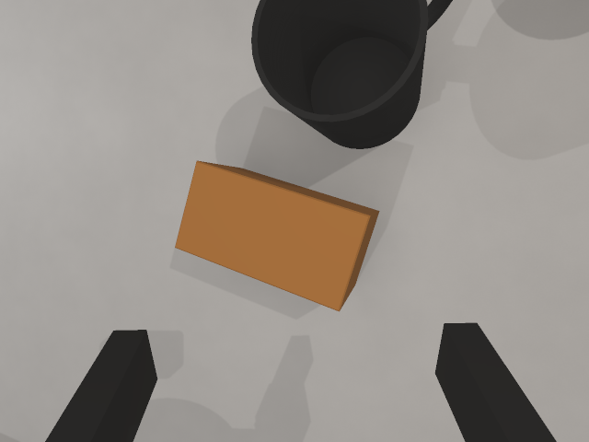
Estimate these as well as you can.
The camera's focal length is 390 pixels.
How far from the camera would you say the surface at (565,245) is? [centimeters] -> That's 24.0 centimeters.
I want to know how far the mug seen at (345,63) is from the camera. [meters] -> Close to 0.267 meters.
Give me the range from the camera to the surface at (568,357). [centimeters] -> About 24.3 centimeters.
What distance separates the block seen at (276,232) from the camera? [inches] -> I'd estimate 8.7 inches.
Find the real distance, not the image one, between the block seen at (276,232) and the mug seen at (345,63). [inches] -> I get 5.2 inches.
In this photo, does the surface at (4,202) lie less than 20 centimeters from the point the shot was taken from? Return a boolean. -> false
